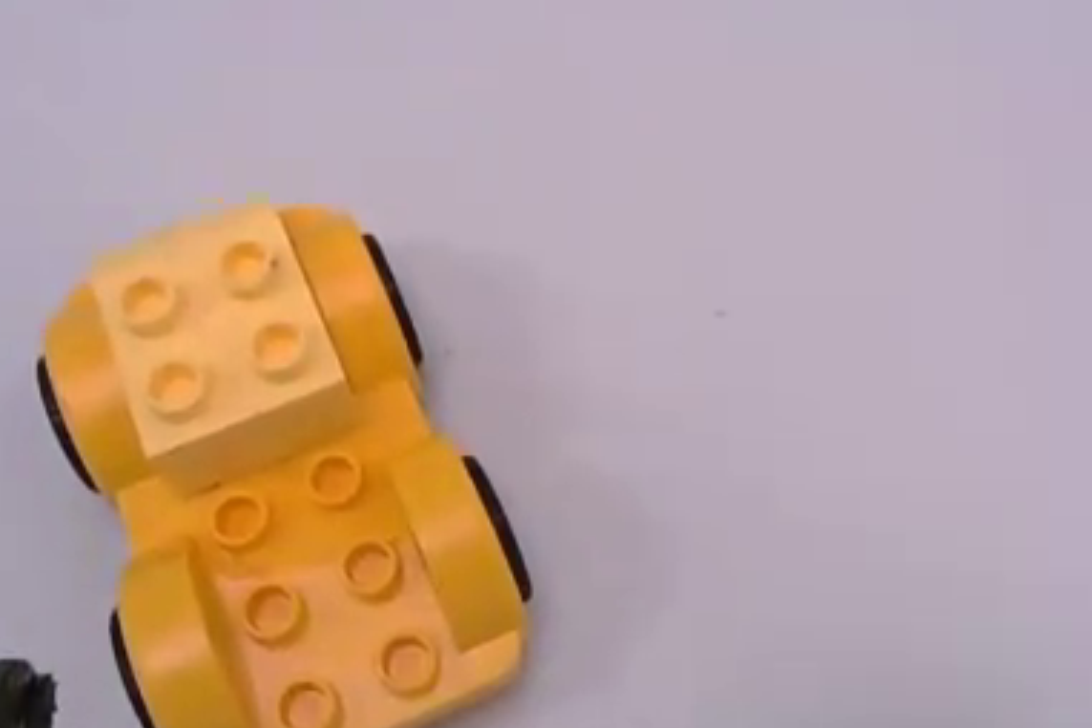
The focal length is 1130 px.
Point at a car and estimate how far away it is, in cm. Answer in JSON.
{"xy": [331, 634], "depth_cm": 17.1}
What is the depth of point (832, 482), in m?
0.207
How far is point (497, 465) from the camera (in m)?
0.206
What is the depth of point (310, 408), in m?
0.175
